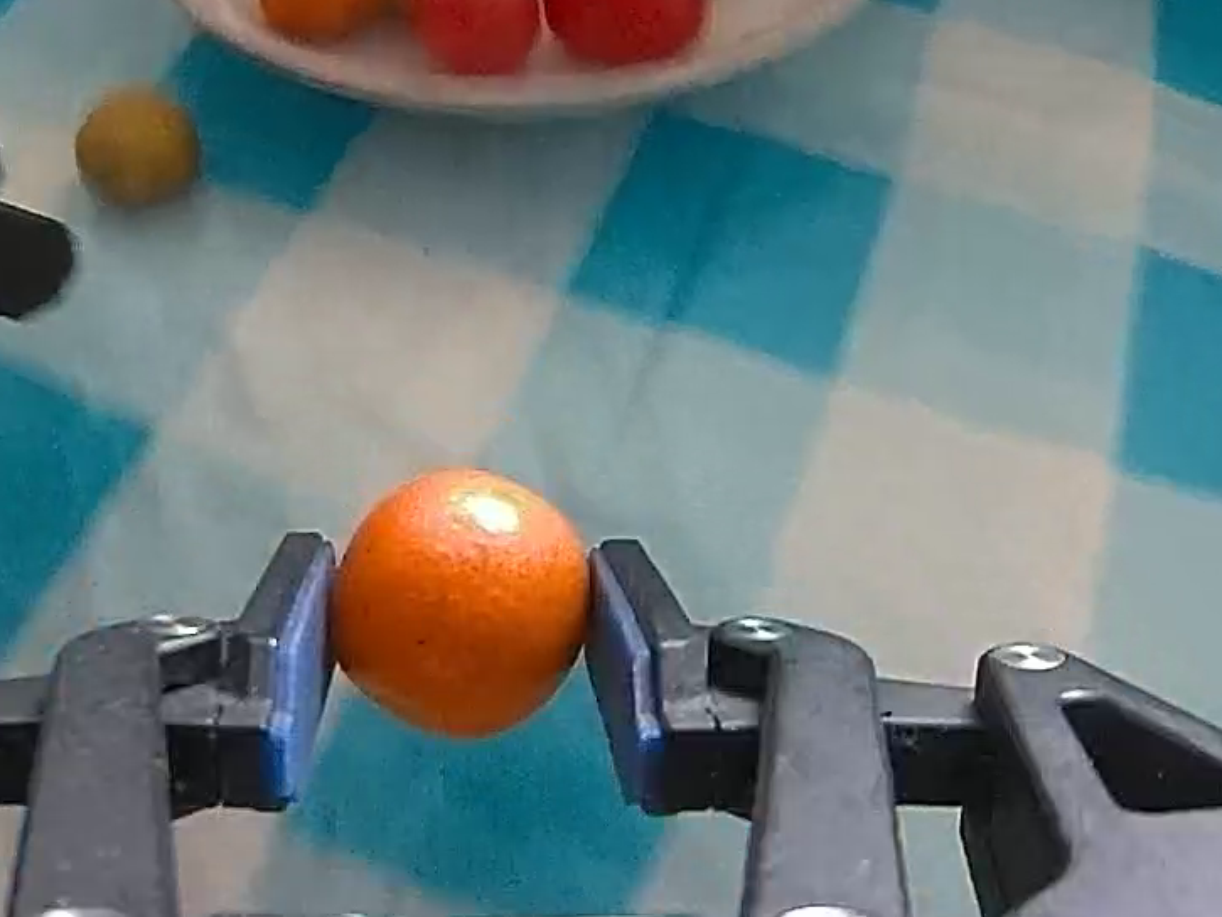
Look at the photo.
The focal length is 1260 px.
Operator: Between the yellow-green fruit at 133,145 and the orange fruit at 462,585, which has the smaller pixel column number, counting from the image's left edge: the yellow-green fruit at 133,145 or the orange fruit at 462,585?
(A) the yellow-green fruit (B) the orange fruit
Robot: (A) the yellow-green fruit
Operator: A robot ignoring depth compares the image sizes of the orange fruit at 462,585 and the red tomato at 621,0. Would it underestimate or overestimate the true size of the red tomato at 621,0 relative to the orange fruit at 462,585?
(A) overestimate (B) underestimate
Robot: (B) underestimate
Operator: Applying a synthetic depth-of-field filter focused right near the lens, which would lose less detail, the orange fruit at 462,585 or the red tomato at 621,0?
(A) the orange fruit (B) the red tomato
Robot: (A) the orange fruit
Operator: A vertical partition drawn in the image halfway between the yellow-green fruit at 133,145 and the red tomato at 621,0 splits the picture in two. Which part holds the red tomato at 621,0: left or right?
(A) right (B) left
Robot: (A) right
